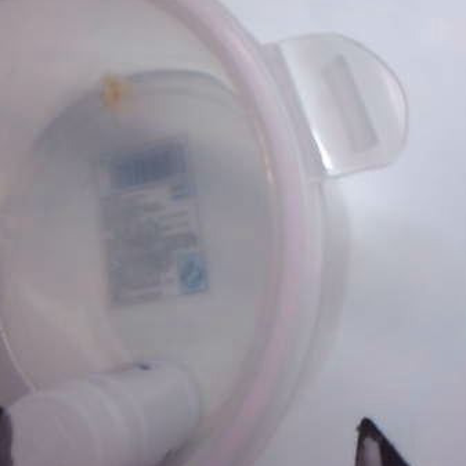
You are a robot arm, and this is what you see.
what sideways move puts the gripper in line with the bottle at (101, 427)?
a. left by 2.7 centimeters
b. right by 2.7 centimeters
a. left by 2.7 centimeters
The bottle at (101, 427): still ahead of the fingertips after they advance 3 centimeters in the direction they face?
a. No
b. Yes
b. Yes
